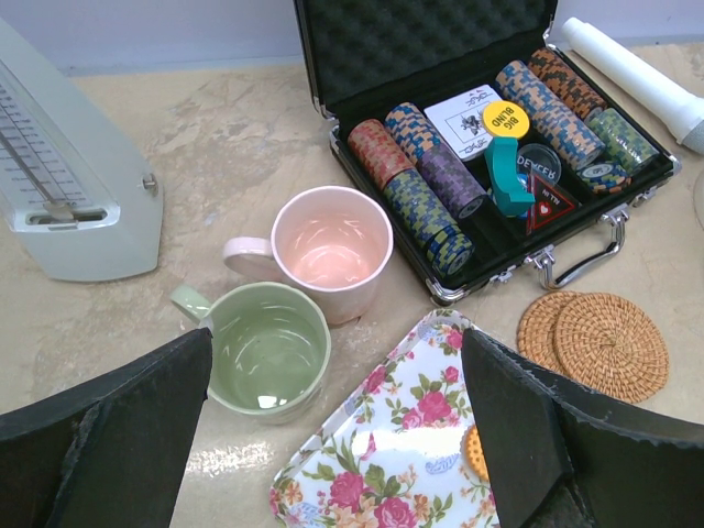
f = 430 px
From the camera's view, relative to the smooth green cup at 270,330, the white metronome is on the left.
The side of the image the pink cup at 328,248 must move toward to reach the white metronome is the left.
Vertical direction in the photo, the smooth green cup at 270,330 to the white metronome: up.
